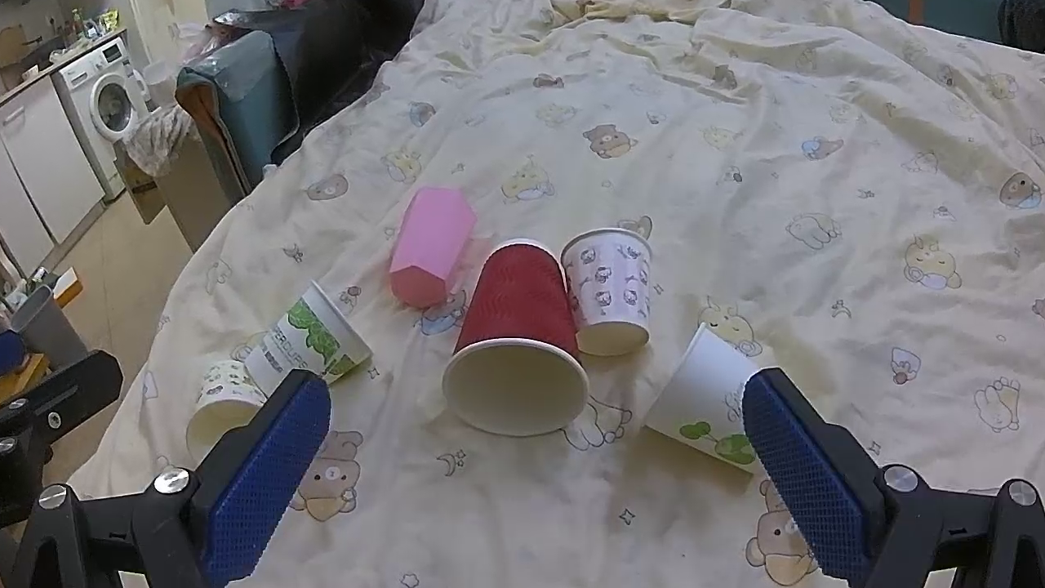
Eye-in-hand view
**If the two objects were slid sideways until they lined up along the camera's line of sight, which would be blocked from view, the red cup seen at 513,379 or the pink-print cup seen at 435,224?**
the pink-print cup

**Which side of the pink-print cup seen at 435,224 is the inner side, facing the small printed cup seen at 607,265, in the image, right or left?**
right

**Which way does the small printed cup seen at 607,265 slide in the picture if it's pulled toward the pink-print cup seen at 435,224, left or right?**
left

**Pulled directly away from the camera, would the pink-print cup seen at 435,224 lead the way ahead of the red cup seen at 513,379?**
yes

